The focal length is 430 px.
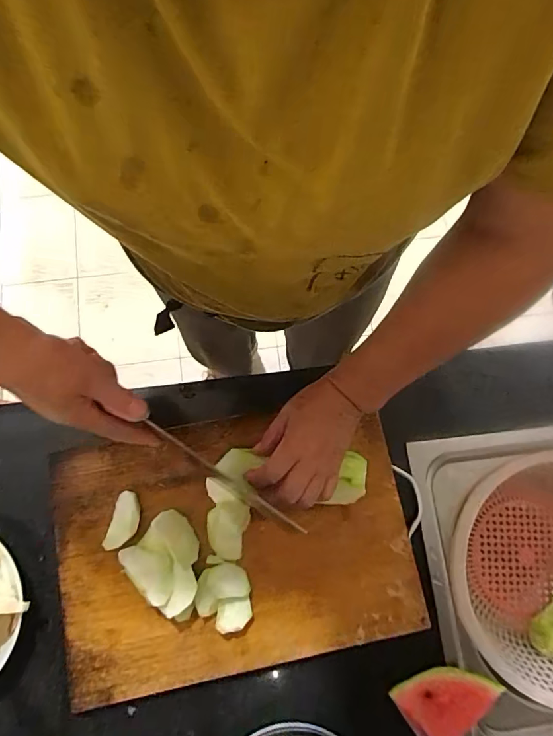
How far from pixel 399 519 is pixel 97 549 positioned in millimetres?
333

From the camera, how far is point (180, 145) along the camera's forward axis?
0.645 feet

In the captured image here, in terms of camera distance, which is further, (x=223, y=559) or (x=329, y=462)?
(x=223, y=559)

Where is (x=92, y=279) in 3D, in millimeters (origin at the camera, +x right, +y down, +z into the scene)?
(-560, -271, 1321)

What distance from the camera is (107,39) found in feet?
0.529

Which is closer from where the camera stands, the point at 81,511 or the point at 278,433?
the point at 278,433

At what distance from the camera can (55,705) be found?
1.479ft

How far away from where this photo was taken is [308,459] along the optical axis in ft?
1.330

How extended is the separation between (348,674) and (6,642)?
0.359 metres

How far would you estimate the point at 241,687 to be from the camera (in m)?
0.476

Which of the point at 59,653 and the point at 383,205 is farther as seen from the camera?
the point at 59,653

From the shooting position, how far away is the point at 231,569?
0.458 meters

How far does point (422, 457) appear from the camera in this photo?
500 mm

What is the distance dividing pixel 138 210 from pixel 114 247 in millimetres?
1214

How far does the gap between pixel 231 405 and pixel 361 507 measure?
188mm

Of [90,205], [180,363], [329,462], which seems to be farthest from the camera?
[180,363]

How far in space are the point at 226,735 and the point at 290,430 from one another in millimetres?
333

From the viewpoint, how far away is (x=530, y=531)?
0.582 m

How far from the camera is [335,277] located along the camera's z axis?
12.79 inches

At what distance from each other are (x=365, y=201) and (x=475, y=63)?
6.8cm

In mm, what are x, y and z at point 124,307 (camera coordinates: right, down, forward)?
(-456, -181, 1296)

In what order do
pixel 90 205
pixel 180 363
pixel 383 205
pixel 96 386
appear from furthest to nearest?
pixel 180 363
pixel 96 386
pixel 90 205
pixel 383 205

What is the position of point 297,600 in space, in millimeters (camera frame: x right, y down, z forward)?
(23, 250, 464)
